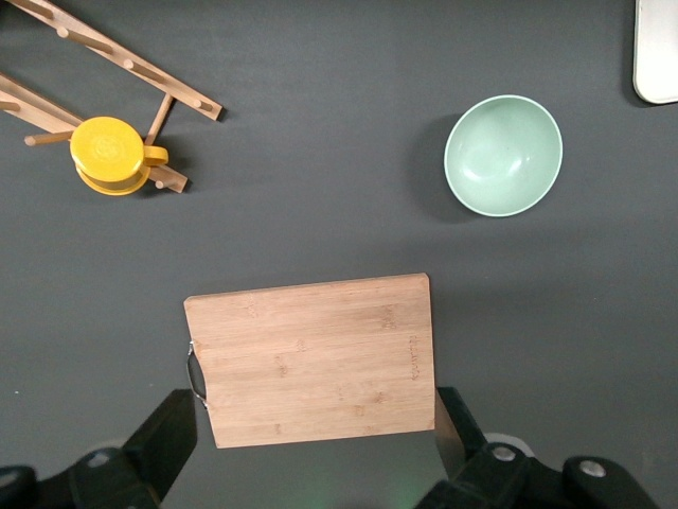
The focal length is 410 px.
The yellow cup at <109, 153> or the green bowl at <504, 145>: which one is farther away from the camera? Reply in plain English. Out of the yellow cup at <109, 153> and the green bowl at <504, 145>, the one further from the camera is the green bowl.
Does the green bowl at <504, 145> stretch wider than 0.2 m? no
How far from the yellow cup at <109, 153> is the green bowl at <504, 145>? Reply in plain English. The 3D distance between the green bowl at <504, 145> and the yellow cup at <109, 153> comes to 444 mm.
